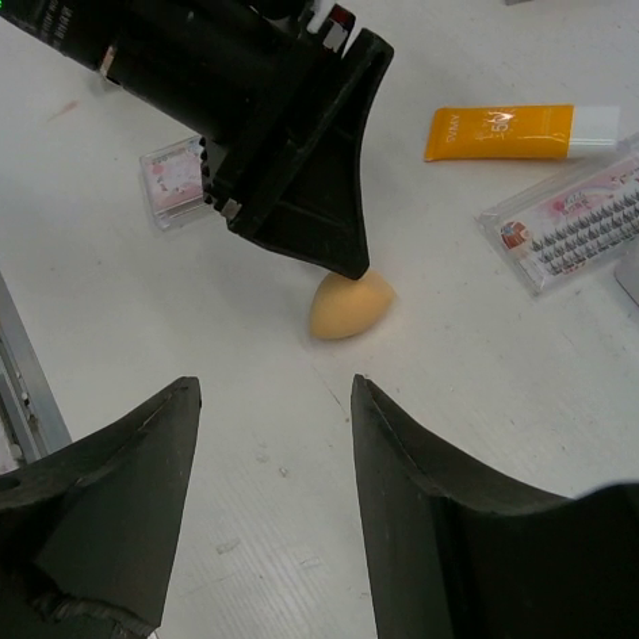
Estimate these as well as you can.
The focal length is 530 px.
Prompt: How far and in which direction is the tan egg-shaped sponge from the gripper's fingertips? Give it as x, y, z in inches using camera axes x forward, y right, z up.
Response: (6.1, 1.4, 1.3)

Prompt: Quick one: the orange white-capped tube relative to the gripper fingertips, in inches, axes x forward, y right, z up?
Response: (7.1, 6.8, 5.7)

